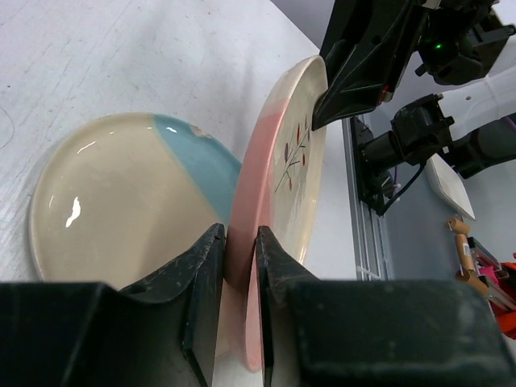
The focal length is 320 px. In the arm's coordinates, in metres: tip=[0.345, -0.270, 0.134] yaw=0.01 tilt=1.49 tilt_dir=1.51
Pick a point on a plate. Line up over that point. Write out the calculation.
Plate: at (135, 185)
Spot straight below the gripper: (139, 286)
Offset right in the image ≈ -0.021 m
Offset up in the image ≈ 0.075 m
Image right, in the arm's axes = (cos(yaw), sin(yaw)) = (cos(0.01), sin(0.01)) = (1.000, 0.010)
Image up, in the arm's axes = (-sin(yaw), cos(yaw)) = (-0.010, 1.000)
Move = offset right × image right + offset up × image up = -0.021 × (1.000, 0.010) + 0.075 × (-0.010, 1.000) = (-0.022, 0.075) m
Target = tip + move = (0.345, -0.270) + (-0.022, 0.075) = (0.323, -0.195) m
Distance to move = √((-0.022)² + 0.075²) = 0.078 m
Lined up before moving (within 0.02 m)? 0.078 ≥ 0.02, so no
